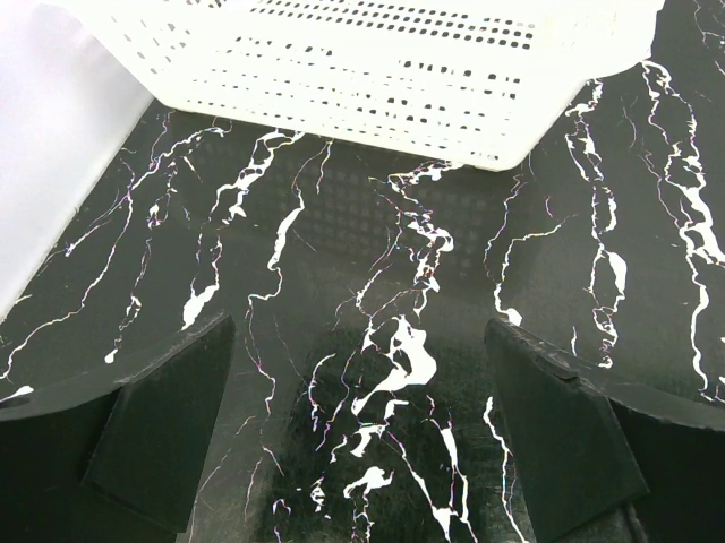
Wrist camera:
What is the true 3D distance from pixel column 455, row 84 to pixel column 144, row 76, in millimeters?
221
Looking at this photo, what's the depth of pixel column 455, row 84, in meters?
0.219
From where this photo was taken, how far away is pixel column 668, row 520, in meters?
0.064
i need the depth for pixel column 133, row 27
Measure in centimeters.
25.2
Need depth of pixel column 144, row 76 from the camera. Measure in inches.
12.0
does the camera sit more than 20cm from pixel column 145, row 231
yes
